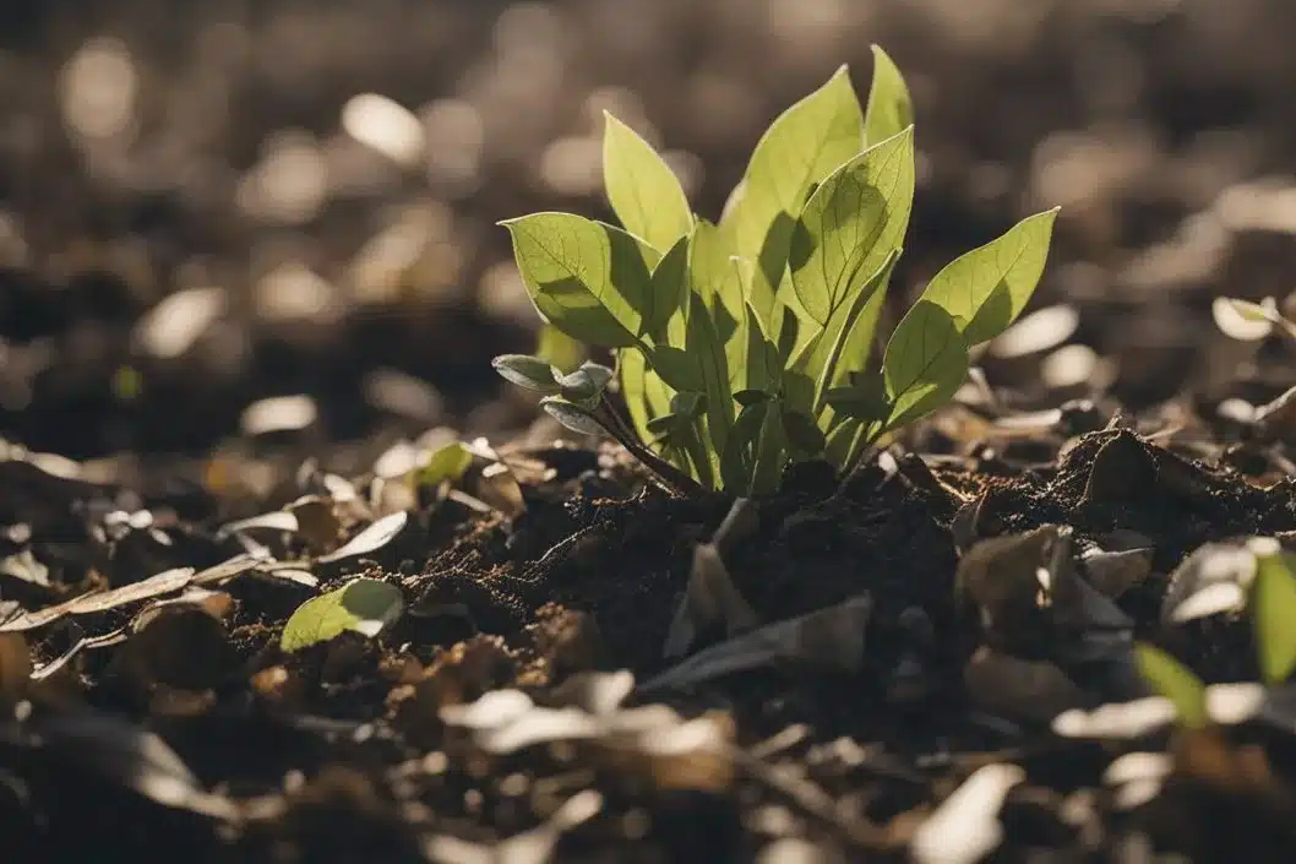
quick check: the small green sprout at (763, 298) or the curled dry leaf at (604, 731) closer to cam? curled dry leaf
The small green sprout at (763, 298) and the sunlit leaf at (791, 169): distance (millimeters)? 29
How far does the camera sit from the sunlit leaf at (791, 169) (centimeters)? 48.8
